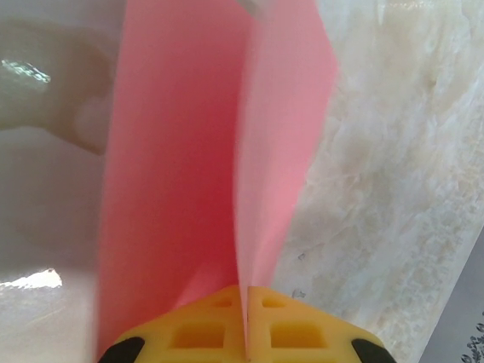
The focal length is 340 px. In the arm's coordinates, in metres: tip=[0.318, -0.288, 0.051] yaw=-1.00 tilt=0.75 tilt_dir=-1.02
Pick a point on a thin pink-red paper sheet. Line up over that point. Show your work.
Thin pink-red paper sheet: at (222, 92)
Going straight down, the gripper lands at: (176, 242)
Error right in the image: about 0.022 m
Error up in the image: about 0.049 m
Image right, in the arm's axes = (cos(yaw), sin(yaw)) = (cos(-1.00), sin(-1.00)) = (0.540, -0.841)
Image up, in the arm's axes = (-sin(yaw), cos(yaw)) = (0.841, 0.540)
Move = error right * image right + error up * image up = 0.022 * (0.540, -0.841) + 0.049 * (0.841, 0.540) = (0.053, 0.008) m
Goal = tip + move = (0.318, -0.288) + (0.053, 0.008) = (0.371, -0.280) m
Distance to move = sqrt(0.053^2 + 0.008^2) = 0.054 m
Lined up already (within 0.02 m)? 0.054 >= 0.02, so no
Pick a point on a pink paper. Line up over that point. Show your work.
Pink paper: at (290, 66)
Going straight down, the gripper lands at: (176, 242)
Error right in the image: about 0.054 m
Error up in the image: about 0.054 m
Image right, in the arm's axes = (cos(yaw), sin(yaw)) = (cos(-1.00), sin(-1.00)) = (0.540, -0.841)
Image up, in the arm's axes = (-sin(yaw), cos(yaw)) = (0.841, 0.540)
Move = error right * image right + error up * image up = 0.054 * (0.540, -0.841) + 0.054 * (0.841, 0.540) = (0.075, -0.016) m
Goal = tip + move = (0.318, -0.288) + (0.075, -0.016) = (0.393, -0.304) m
Distance to move = sqrt(0.075^2 + (-0.016)^2) = 0.077 m
Lined up already (within 0.02 m)? 0.077 >= 0.02, so no
